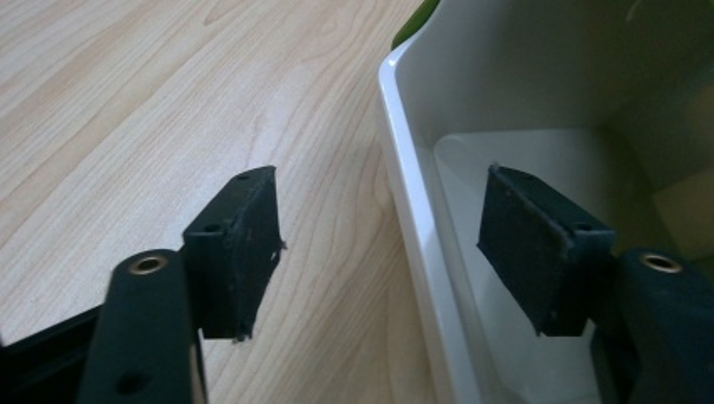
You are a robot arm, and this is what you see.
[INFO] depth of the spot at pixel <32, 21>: 19.8 cm
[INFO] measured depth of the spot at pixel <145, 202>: 16.4 cm
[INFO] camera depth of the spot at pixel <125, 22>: 20.6 cm
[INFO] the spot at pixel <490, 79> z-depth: 17.5 cm
